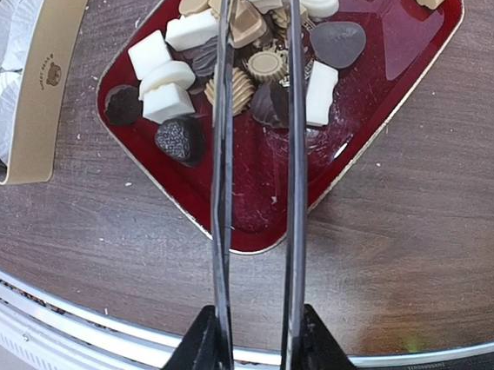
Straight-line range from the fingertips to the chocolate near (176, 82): 14.5cm.
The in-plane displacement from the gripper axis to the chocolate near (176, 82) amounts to 5.1cm left and 5.9cm up.
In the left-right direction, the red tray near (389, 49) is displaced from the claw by 8.8cm right.
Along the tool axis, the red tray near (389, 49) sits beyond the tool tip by 12.4cm.
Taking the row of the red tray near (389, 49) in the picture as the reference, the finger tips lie below it.
